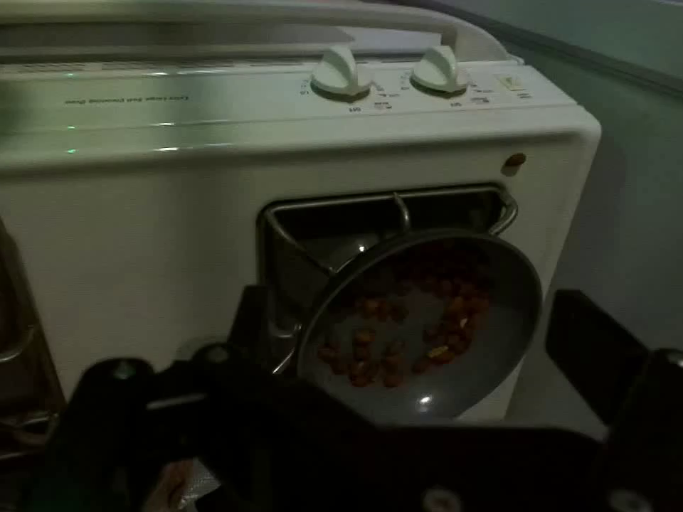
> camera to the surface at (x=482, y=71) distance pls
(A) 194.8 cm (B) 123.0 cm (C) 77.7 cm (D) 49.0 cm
D
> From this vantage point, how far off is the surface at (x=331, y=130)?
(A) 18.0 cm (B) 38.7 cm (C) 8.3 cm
B
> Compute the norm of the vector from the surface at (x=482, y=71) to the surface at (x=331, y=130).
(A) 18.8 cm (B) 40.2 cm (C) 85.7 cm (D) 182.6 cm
A
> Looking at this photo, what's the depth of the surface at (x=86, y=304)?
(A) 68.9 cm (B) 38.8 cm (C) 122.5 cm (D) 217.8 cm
B
